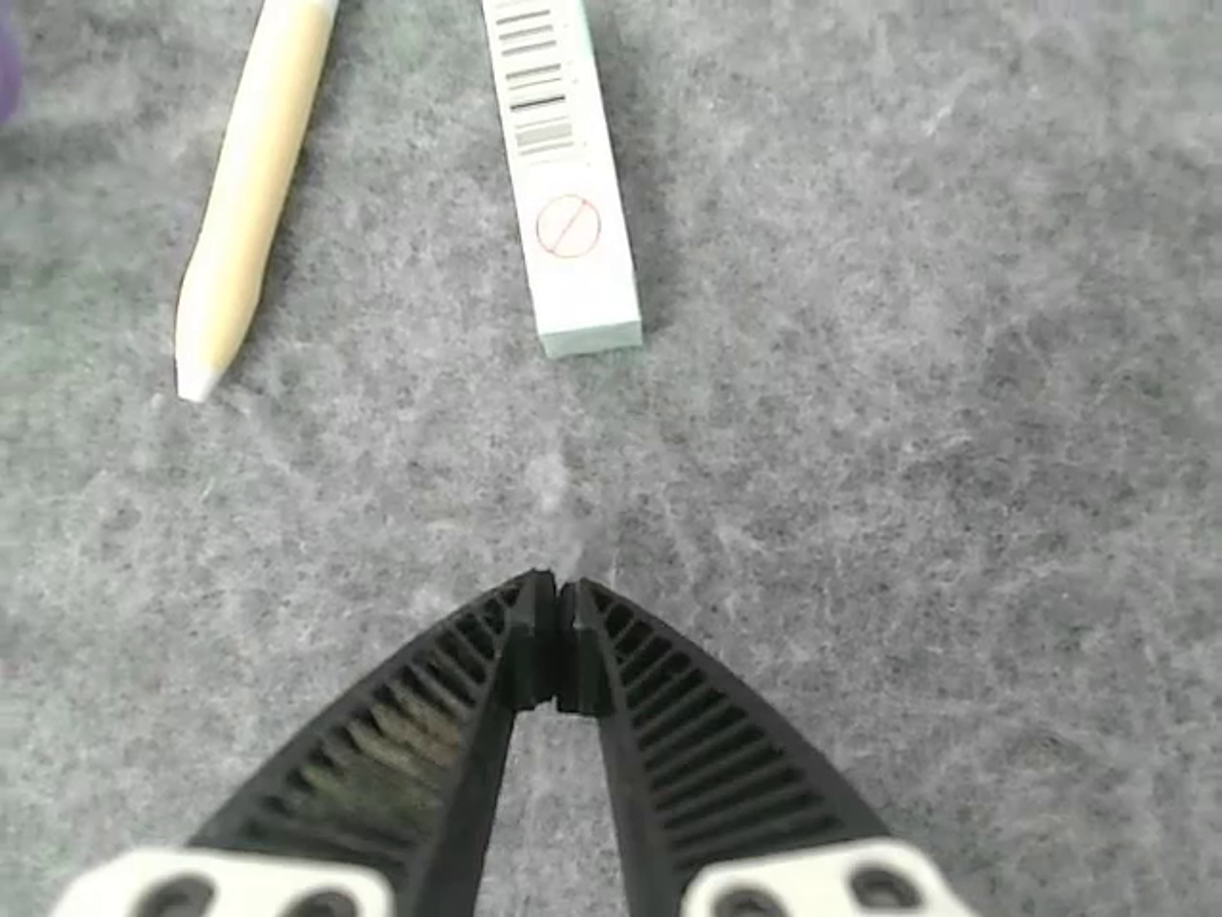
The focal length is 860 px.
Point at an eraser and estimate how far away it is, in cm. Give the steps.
Location: (558, 182)
Edges: (512, 181), (614, 163)
Size in pixels = √((614 − 512)² + (181 − 163)²) = 104 px
Actual size ≈ 1.6 cm
Depth = focal length × actual size / size in pixels = 860 × 1.6 / 104 = 13.2 cm
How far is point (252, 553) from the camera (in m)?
0.139
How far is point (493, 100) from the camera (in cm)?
15.0
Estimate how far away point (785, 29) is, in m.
0.151
